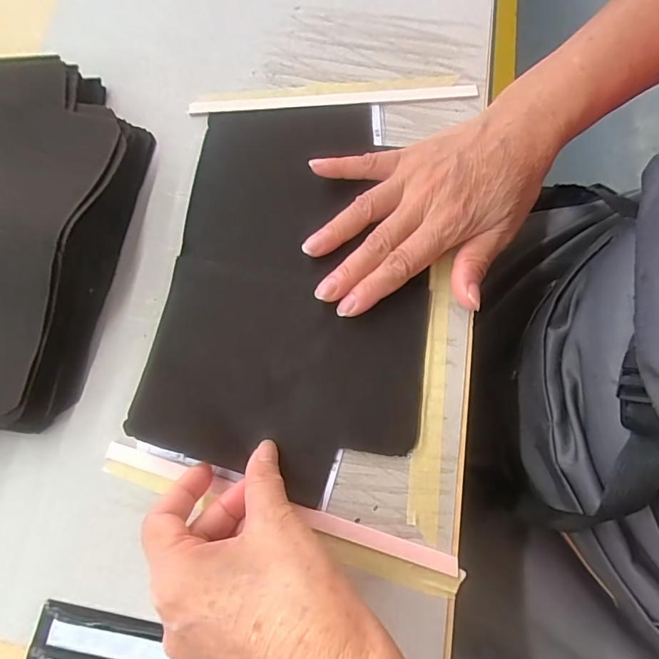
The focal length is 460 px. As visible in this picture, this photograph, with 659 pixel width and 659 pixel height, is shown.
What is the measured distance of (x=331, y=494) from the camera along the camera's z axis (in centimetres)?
27.3

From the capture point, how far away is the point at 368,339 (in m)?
0.294

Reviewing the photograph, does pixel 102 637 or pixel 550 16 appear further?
pixel 550 16

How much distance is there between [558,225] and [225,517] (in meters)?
0.381

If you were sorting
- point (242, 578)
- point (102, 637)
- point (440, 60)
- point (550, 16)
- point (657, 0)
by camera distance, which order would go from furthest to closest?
1. point (550, 16)
2. point (440, 60)
3. point (657, 0)
4. point (102, 637)
5. point (242, 578)

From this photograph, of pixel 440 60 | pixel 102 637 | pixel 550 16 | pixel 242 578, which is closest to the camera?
pixel 242 578

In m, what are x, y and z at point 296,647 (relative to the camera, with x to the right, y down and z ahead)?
(-0.013, 0.120, 0.173)

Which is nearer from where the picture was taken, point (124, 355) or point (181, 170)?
point (124, 355)

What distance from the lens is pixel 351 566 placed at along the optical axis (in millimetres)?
261

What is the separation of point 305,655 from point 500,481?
0.791 feet

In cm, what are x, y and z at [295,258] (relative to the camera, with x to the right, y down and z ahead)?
(-2.3, -4.9, 31.6)

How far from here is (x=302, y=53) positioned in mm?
368

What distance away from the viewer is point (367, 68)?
361mm

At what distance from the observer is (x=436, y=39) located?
363 mm

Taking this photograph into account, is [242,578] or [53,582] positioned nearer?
[242,578]

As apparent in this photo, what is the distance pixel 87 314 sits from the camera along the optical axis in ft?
0.999

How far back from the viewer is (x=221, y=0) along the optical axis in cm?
38.4

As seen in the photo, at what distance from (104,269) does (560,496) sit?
1.147ft

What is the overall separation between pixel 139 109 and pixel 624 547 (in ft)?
1.505

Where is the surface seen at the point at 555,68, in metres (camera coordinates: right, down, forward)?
(0.143, -0.164, 0.289)

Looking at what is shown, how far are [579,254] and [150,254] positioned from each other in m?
0.358

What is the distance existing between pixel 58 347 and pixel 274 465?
156 millimetres

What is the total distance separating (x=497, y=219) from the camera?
0.286m
